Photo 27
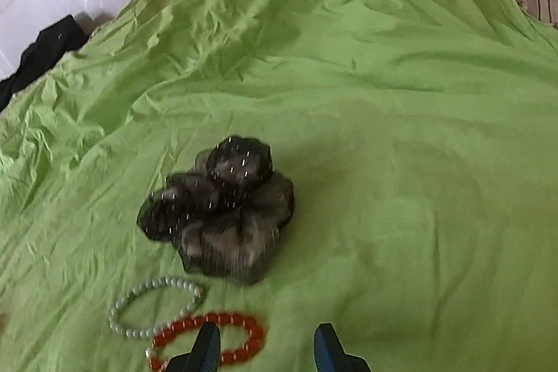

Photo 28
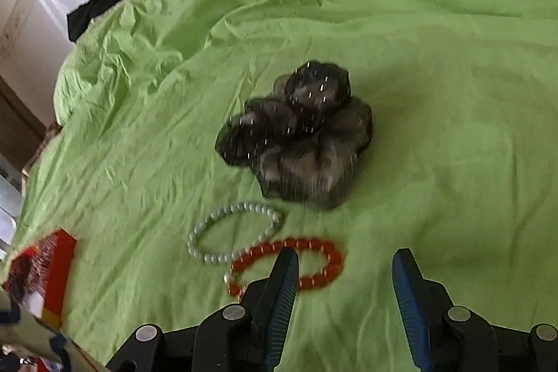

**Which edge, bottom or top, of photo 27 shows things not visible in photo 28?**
Top

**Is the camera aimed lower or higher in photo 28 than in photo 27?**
Lower

